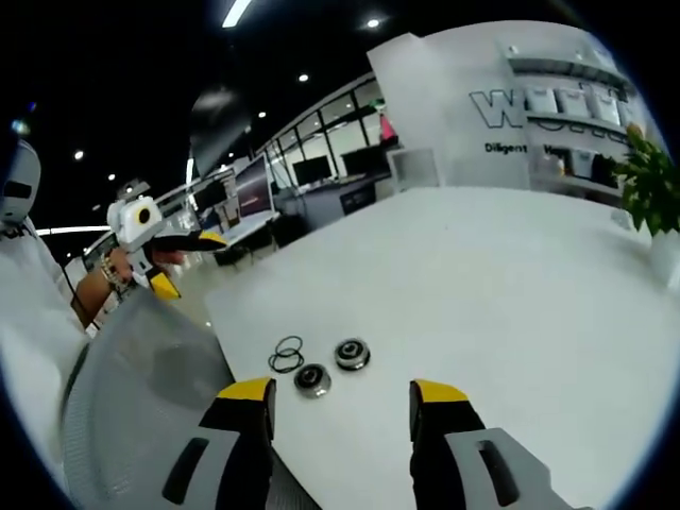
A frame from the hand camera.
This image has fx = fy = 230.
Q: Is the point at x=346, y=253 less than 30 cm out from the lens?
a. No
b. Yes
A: a
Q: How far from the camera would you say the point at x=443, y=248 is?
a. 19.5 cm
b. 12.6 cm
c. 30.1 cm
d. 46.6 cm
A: d
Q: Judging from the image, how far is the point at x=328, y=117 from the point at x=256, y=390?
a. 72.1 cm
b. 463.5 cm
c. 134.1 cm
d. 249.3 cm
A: b
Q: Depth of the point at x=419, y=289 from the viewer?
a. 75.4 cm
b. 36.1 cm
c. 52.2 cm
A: b
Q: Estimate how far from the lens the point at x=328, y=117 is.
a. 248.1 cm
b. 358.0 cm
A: b
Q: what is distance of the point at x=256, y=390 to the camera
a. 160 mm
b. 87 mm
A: b
